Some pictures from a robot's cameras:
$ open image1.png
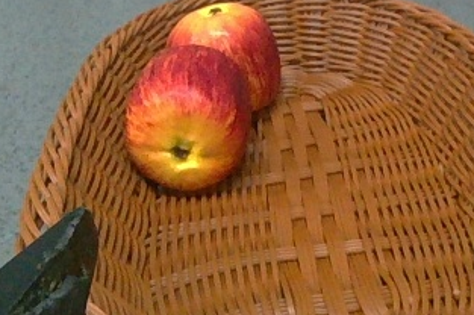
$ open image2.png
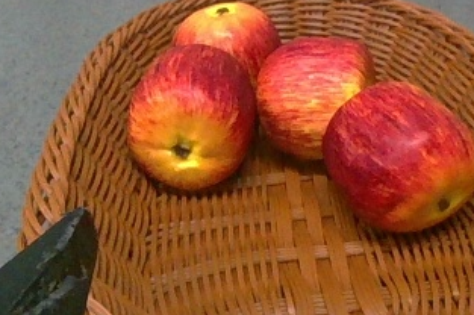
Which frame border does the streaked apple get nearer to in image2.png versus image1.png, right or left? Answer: right
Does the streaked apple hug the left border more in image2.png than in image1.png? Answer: no
